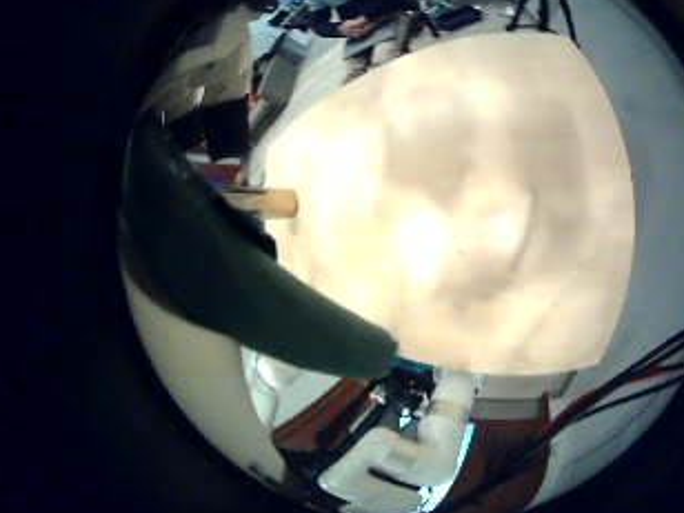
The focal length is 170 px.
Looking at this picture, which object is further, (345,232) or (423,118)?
(345,232)

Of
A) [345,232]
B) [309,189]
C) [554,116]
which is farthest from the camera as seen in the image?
[309,189]

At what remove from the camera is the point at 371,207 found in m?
0.355

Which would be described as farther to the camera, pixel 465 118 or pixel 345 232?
pixel 345 232

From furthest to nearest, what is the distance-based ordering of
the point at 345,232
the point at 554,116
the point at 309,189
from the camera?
the point at 309,189 > the point at 345,232 > the point at 554,116

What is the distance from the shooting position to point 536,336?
153 millimetres

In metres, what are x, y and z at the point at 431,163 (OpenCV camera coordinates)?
(0.149, -0.167, 0.235)

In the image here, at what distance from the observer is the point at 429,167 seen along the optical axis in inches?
9.46

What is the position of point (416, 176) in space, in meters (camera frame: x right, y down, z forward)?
(0.129, -0.148, 0.264)

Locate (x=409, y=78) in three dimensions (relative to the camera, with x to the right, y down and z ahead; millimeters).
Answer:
(102, -387, 217)

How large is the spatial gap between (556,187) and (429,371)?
0.560m

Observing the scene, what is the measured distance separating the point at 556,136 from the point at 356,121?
1.454 feet

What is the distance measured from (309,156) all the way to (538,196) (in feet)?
2.001

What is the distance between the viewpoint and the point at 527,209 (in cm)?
13.5

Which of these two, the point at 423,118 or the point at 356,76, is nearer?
the point at 423,118

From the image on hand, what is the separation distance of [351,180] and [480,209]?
0.299 m

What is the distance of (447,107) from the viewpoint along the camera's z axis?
182 mm

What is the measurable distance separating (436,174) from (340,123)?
0.325 m

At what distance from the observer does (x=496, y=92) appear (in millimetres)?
105

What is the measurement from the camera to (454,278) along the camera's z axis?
0.254 m

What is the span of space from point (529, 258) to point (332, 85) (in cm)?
234.3

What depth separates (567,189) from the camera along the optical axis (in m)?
0.073

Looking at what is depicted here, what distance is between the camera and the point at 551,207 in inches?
4.01
